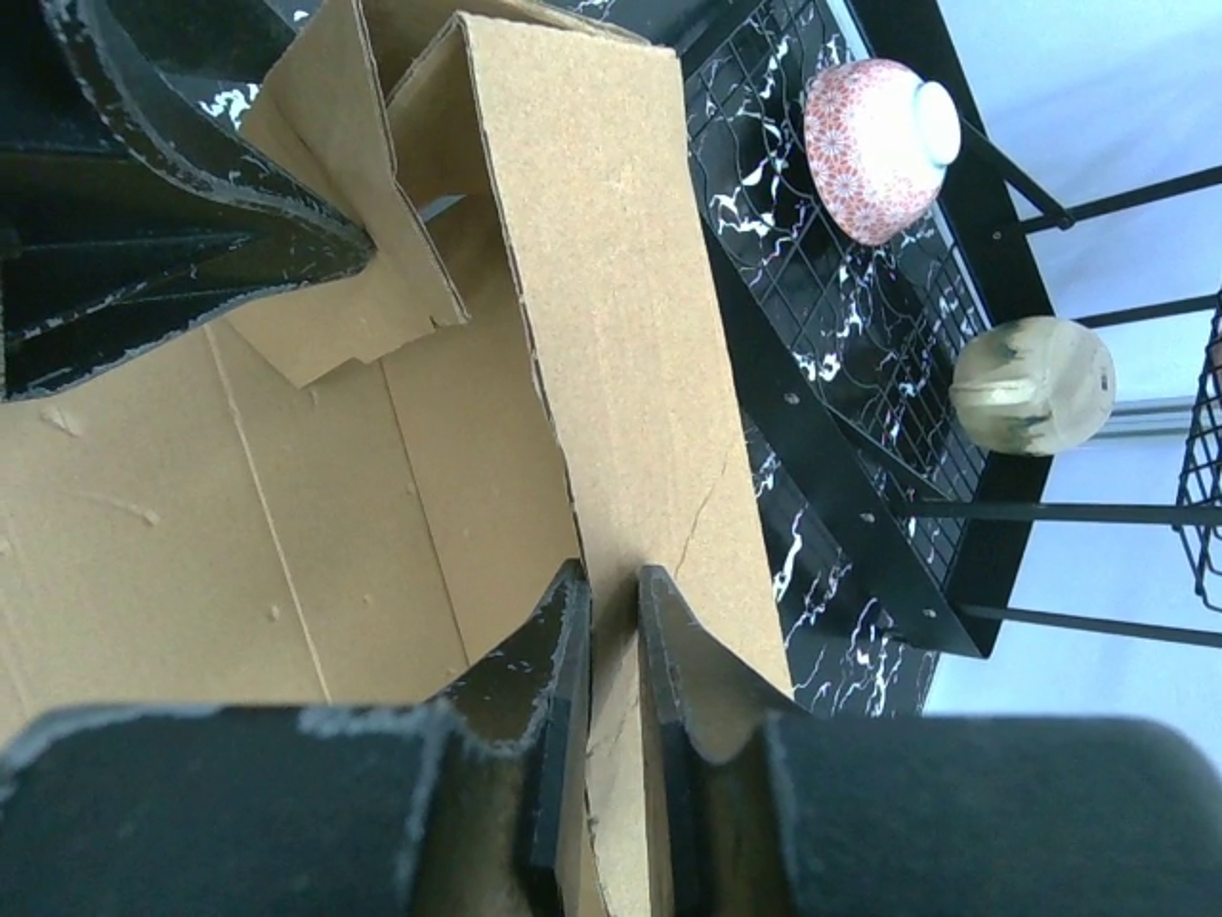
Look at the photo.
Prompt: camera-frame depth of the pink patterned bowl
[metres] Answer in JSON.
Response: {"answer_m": 0.437}

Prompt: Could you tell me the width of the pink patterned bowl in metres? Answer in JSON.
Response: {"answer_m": 0.093}

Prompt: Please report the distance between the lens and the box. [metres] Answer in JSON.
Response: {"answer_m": 0.276}

